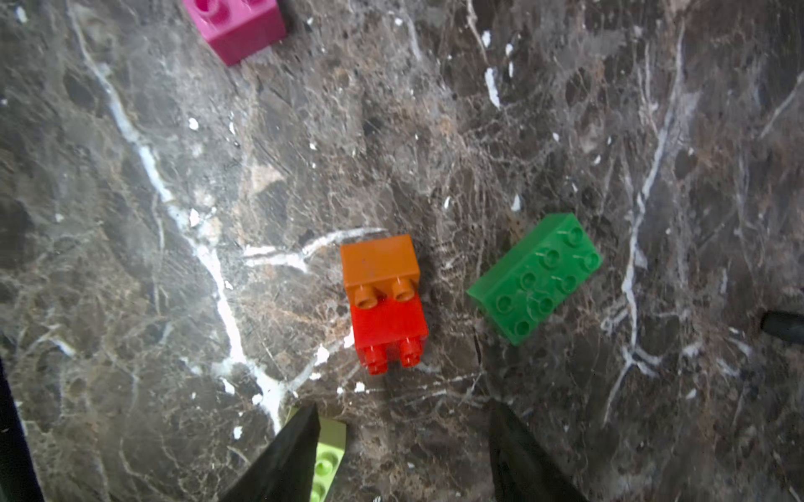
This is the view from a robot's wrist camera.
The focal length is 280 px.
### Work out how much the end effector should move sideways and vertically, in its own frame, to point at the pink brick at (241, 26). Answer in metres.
left 0.064m, up 0.115m

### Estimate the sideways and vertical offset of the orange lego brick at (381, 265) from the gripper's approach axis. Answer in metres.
left 0.008m, up 0.032m

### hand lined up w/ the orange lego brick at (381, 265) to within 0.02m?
no

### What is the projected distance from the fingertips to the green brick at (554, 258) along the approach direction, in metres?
0.066m

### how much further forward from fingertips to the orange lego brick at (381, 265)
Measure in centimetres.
4.2cm

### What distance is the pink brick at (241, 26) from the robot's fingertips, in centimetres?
15.3cm

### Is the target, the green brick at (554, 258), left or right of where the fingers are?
right

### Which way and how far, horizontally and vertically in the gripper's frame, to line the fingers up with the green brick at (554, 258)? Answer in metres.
right 0.078m, up 0.023m

